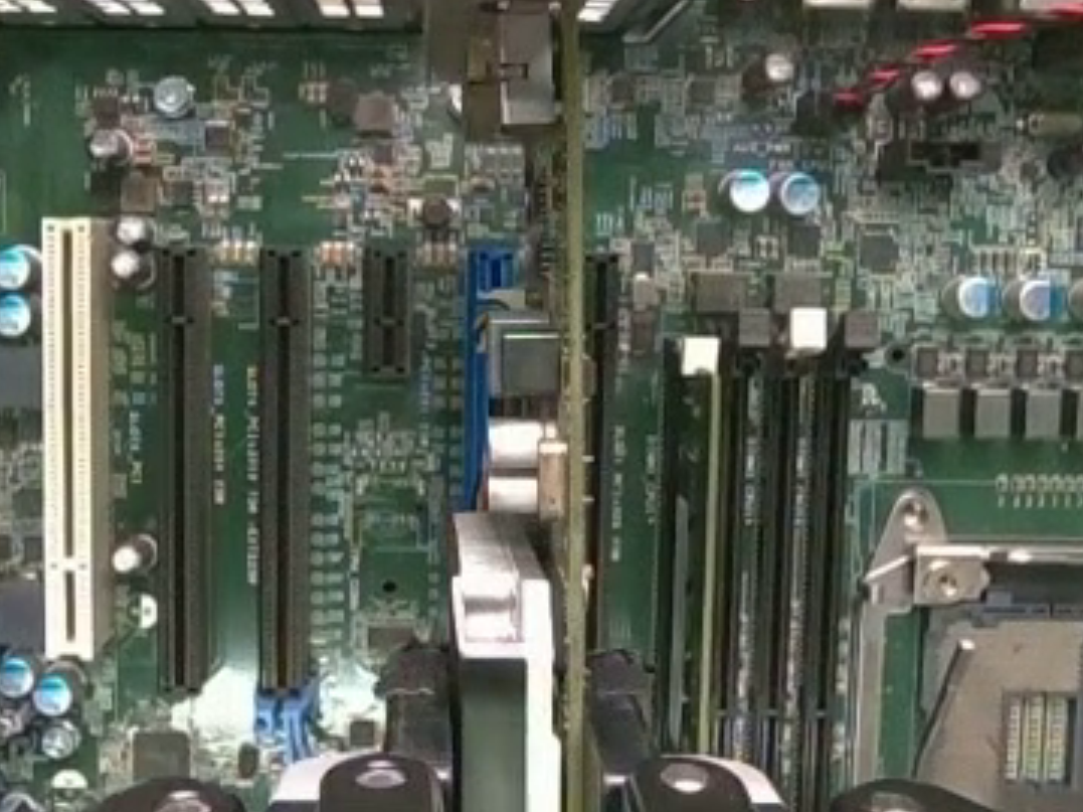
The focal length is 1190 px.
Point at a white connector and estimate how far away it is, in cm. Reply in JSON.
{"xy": [73, 327], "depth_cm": 22.9}
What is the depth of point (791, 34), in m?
0.24
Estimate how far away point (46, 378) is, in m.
0.23
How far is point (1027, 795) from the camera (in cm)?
24.6
